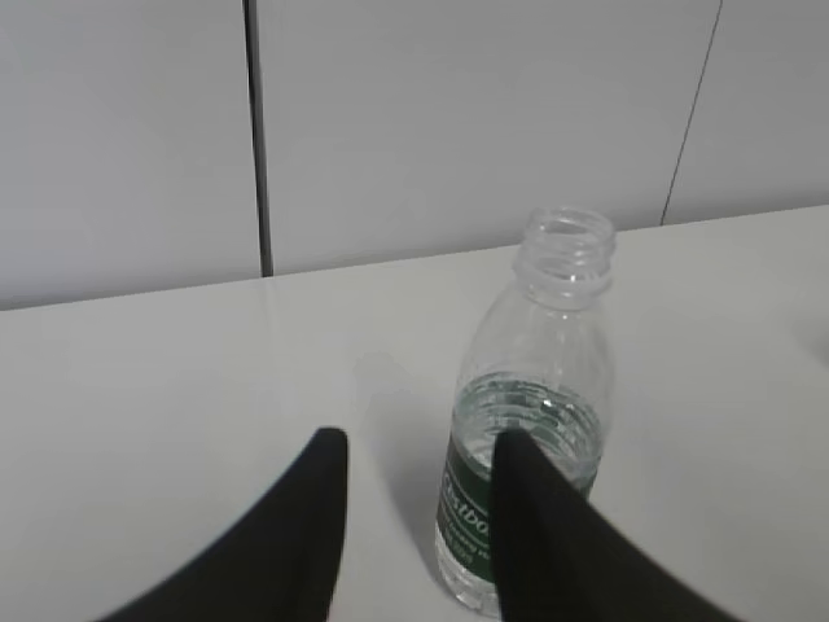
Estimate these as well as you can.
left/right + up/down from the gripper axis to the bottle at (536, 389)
right by 0.040 m / down by 0.041 m
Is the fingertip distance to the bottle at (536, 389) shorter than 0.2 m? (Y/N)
Y
